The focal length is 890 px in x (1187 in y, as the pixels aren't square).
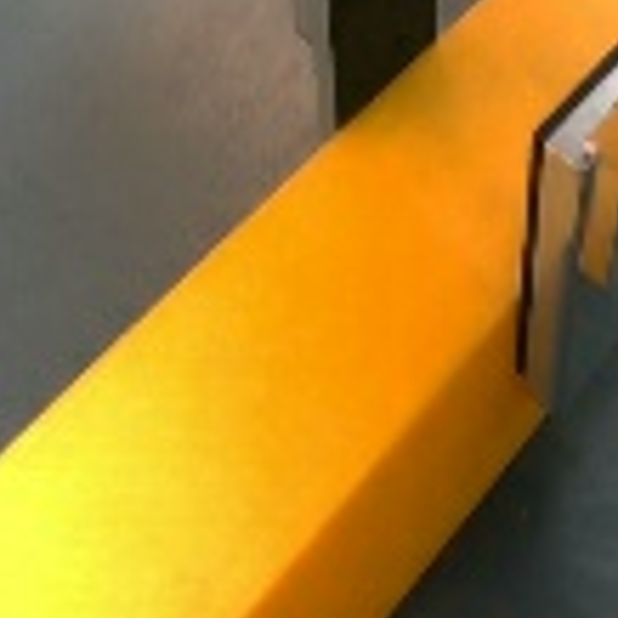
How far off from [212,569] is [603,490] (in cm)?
7.9

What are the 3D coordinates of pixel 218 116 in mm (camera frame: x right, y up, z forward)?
(-19, 31, 200)

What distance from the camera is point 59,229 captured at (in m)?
0.188

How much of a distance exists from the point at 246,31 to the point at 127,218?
4.7 cm

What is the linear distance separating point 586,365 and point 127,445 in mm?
62

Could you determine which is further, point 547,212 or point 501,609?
point 501,609

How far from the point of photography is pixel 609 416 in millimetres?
158

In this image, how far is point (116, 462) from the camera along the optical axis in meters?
0.112

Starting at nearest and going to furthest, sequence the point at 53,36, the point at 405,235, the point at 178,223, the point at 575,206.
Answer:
1. the point at 575,206
2. the point at 405,235
3. the point at 178,223
4. the point at 53,36

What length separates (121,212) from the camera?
189 mm

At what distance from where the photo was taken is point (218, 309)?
0.404ft

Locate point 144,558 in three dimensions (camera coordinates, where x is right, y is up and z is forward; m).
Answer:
(-0.019, -0.022, 0.106)

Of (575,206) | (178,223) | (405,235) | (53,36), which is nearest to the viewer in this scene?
(575,206)

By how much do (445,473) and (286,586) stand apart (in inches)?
1.19

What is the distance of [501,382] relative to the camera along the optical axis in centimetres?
12.5

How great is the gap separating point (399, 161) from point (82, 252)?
7.8 centimetres

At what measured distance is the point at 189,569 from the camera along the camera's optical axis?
4.11 inches

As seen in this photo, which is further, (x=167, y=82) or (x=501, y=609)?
(x=167, y=82)

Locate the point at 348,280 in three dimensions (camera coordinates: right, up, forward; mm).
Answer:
(6, 3, 124)

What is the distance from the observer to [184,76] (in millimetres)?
207

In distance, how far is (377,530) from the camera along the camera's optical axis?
0.115 metres

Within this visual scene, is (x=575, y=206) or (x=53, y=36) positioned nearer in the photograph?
(x=575, y=206)
